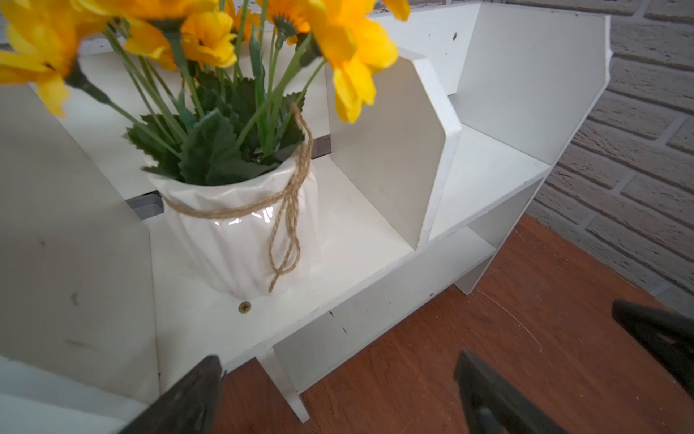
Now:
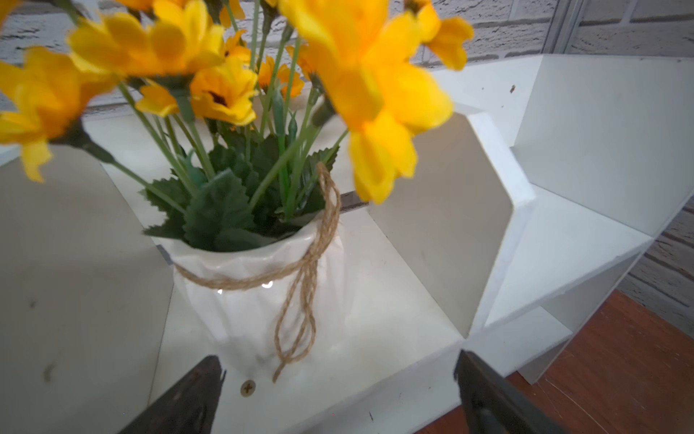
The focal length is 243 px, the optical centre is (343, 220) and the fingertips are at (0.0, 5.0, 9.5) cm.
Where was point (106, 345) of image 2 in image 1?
[110, 281]
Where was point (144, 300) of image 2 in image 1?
[128, 248]
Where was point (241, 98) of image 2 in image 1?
[222, 41]
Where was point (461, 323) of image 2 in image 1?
[411, 238]
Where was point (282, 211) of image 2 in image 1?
[260, 151]
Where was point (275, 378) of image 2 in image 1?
[271, 290]
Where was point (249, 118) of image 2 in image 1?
[231, 60]
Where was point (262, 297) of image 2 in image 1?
[254, 223]
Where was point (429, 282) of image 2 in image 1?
[387, 212]
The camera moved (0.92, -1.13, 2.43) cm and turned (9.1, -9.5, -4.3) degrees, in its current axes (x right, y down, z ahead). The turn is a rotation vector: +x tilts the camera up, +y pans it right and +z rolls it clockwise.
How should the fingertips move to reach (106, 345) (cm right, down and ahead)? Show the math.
Match in image 1: (110, 281)
Lens distortion: small
Corrected for the turn = (110, 281) rotated by (-9.1, 9.5, 4.3) degrees = (165, 298)
Disparity in x = 165 - 106 = 59 px
Pixels from centre = 165 - 343 = -178 px
Depth = (focal length × move right - pixels from centre × move ahead) / disparity = (243 × 0.92 - (-178) × 2.43) / 59 = (223.56 - (-432.54)) / 59 = 656.1 / 59 = 11.1 cm
Right of the camera ≈ -10.9 cm
Down from the camera ≈ 5.4 cm
From the fingertips = (right, down, depth) - fingertips = (-10.9, 5.4, 11.1) - (0.0, 5.0, 9.5) = (-10.9, 0.4, 1.6) cm
Between the fingers? no
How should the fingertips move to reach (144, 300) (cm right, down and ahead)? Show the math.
Match in image 1: (128, 248)
Lens distortion: small
Corrected for the turn = (128, 248) rotated by (-9.1, 9.5, 4.3) degrees = (184, 269)
Disparity in x = 184 - 144 = 40 px
Pixels from centre = 184 - 343 = -159 px
Depth = (focal length × move right - pixels from centre × move ahead) / disparity = (243 × 0.92 - (-159) × 2.43) / 40 = (223.56 - (-386.37)) / 40 = 609.93 / 40 = 15.2 cm
Right of the camera ≈ -12.5 cm
Down from the camera ≈ 4.7 cm
From the fingertips = (right, down, depth) - fingertips = (-12.5, 4.7, 15.2) - (0.0, 5.0, 9.5) = (-12.5, -0.3, 5.7) cm
Between the fingers? no
